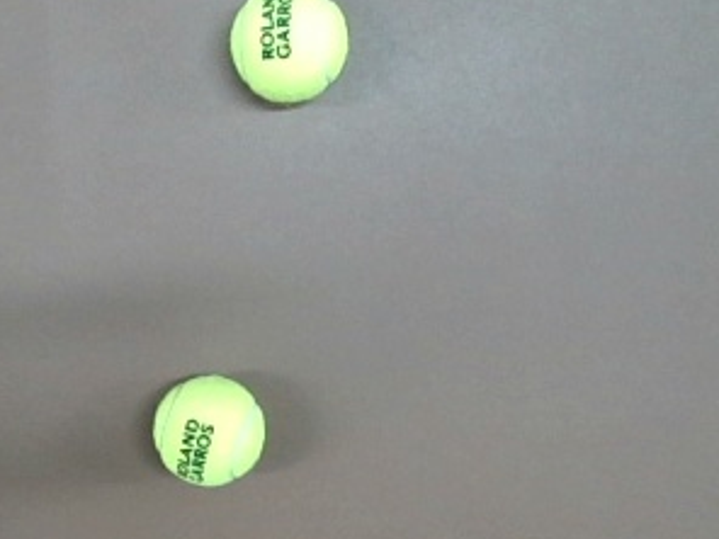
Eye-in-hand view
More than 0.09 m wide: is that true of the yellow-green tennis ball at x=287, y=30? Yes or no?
no
